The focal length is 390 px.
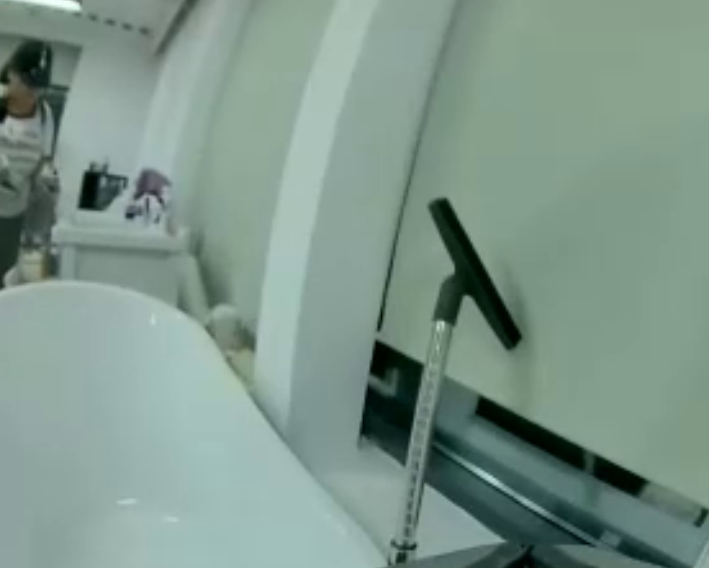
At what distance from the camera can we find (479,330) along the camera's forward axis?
0.669 meters

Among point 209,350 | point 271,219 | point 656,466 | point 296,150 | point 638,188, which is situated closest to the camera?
point 656,466

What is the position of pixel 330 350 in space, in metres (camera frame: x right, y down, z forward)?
(-0.056, 0.143, 0.873)

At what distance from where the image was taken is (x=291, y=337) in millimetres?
847

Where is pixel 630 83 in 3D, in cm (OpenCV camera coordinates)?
(39.5, -34.2, 48.5)

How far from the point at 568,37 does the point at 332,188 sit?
52.3 cm

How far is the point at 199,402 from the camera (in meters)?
1.014

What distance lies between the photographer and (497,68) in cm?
70.9

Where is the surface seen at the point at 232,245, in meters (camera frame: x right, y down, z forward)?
(-0.518, -0.166, 1.771)

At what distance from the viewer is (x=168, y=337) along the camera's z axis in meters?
1.152

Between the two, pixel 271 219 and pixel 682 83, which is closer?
pixel 682 83

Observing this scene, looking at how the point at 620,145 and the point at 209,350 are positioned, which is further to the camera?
the point at 209,350

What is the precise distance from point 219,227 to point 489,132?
59.20 inches

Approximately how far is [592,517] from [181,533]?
39.15 inches

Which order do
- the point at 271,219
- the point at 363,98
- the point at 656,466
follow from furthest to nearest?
the point at 271,219
the point at 363,98
the point at 656,466

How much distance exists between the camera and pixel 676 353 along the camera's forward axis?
0.386 m

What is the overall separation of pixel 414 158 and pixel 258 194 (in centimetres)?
87.8

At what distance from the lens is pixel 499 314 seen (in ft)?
1.912

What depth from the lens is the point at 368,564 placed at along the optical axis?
1.593ft

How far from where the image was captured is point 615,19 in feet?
1.692

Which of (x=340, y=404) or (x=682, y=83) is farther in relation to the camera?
(x=340, y=404)

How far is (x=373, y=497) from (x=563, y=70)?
93.5cm

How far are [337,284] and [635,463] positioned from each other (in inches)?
26.11
